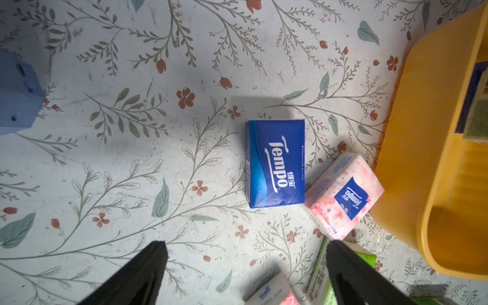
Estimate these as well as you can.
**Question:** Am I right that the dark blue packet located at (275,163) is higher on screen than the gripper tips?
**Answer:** Yes.

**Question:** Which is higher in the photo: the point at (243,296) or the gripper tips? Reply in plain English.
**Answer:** In the photo, the gripper tips appear higher than the point at (243,296).

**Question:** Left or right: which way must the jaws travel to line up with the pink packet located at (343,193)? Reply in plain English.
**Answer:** Confirmed: right.

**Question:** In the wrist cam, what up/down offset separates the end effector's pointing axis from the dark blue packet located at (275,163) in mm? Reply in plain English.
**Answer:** A correction of 13 mm up.

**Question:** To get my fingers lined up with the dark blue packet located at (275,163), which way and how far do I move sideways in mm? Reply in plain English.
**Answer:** Maybe 28 mm right.

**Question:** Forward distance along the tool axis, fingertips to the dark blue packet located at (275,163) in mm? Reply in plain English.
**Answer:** The dark blue packet located at (275,163): 67 mm.

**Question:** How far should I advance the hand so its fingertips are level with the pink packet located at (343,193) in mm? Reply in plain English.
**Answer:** Close to 69 mm.

